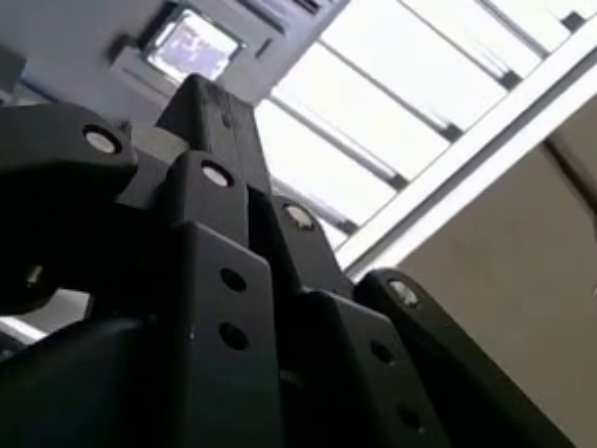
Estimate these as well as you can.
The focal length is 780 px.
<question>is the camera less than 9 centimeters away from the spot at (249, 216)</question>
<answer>no</answer>
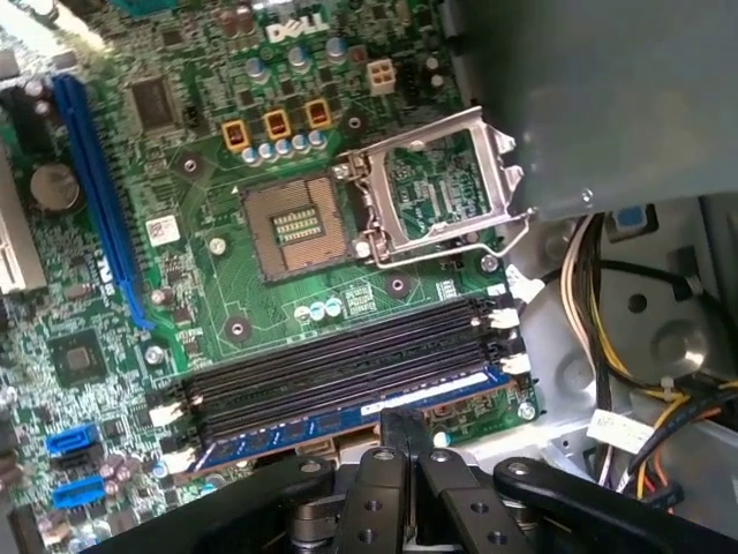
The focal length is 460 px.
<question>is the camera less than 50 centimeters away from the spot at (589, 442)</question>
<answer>yes</answer>
